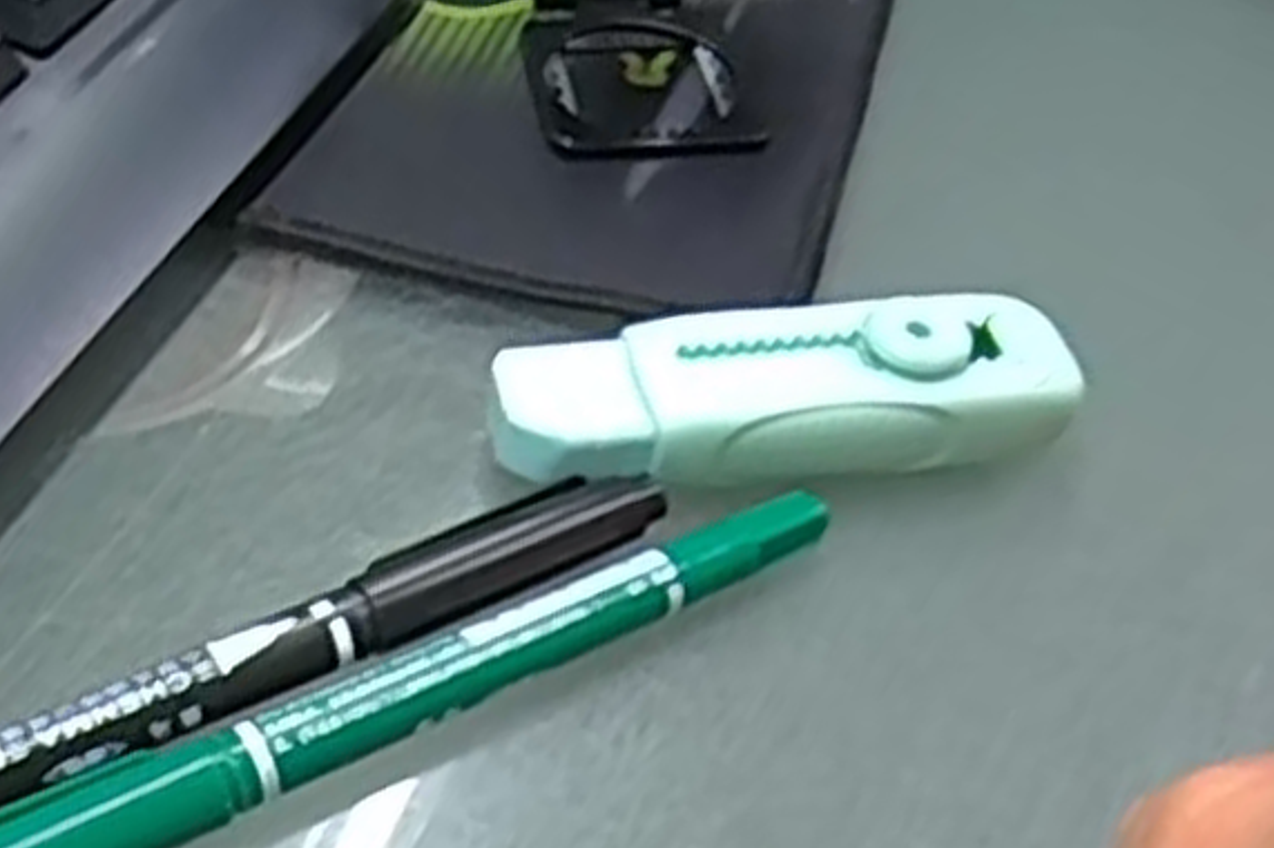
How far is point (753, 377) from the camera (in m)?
0.235
